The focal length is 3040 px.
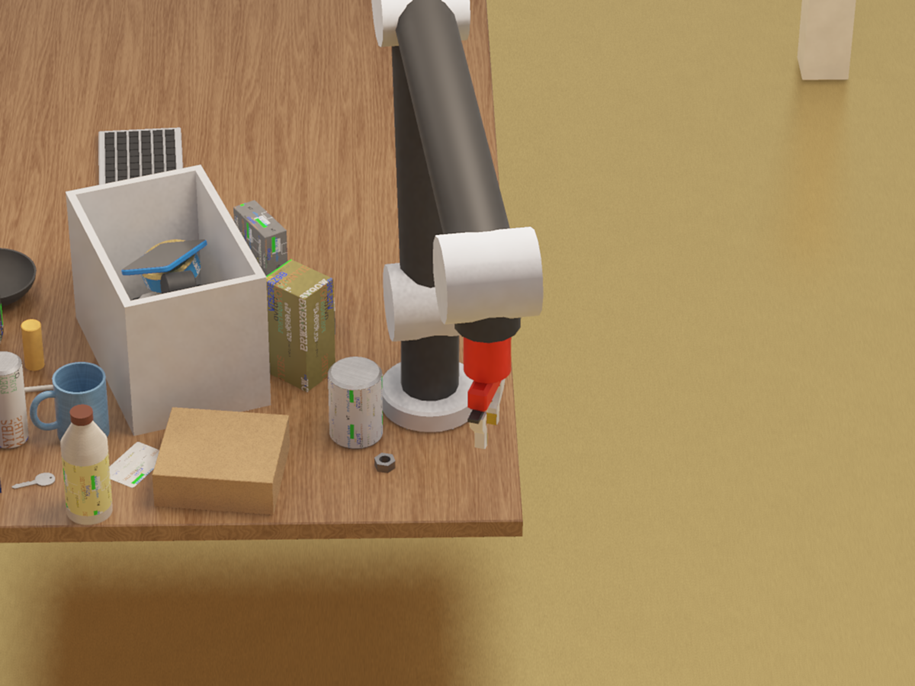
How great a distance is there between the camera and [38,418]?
4.186 metres

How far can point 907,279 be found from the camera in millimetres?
5655

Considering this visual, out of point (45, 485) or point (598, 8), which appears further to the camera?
point (598, 8)

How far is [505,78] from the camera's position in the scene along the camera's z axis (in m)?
6.220

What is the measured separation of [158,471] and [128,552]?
0.963 metres

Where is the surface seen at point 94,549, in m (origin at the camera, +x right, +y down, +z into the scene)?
(-0.597, 0.340, 5.015)

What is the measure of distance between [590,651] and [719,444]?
0.583 meters

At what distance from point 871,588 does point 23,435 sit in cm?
150.3

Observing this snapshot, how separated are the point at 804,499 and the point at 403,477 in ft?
3.879

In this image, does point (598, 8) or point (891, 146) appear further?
point (598, 8)

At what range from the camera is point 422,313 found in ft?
13.548

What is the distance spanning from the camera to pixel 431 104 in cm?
380.4

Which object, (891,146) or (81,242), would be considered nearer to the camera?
(81,242)

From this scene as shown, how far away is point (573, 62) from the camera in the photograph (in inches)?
247.06

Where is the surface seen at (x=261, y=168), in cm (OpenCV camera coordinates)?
(-30.8, -27.4, 477.4)

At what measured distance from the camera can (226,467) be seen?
13.380ft

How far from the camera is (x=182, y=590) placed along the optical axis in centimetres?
493.3
